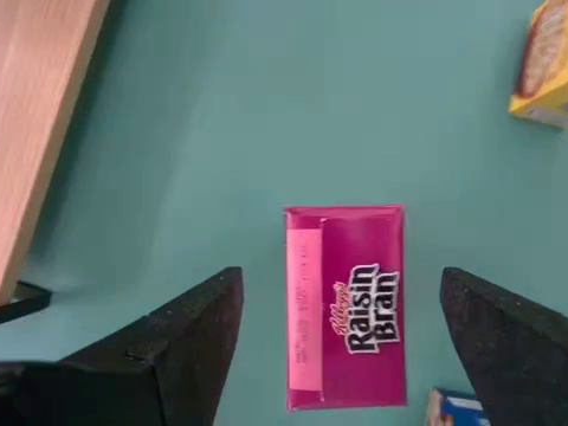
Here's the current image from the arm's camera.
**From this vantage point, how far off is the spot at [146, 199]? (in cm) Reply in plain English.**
From the viewpoint of this photo, the spot at [146, 199] is 25.6 cm away.

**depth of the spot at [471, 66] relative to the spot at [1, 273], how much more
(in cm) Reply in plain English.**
The distance from the camera to the spot at [471, 66] minus the distance to the spot at [1, 273] comes out to 3.8 cm.

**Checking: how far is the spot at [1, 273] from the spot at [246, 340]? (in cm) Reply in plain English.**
As the crow flies, the spot at [1, 273] to the spot at [246, 340] is 14.2 cm.

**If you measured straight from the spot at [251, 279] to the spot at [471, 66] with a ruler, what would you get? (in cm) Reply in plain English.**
The actual distance between the spot at [251, 279] and the spot at [471, 66] is close to 20.5 cm.

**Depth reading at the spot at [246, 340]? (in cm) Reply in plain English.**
From the viewpoint of this photo, the spot at [246, 340] is 25.1 cm away.

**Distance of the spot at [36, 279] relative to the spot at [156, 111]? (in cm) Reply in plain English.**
The spot at [36, 279] lies at a distance from the spot at [156, 111] of about 13.4 cm.

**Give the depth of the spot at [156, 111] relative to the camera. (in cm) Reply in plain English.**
The depth of the spot at [156, 111] is 25.7 cm.

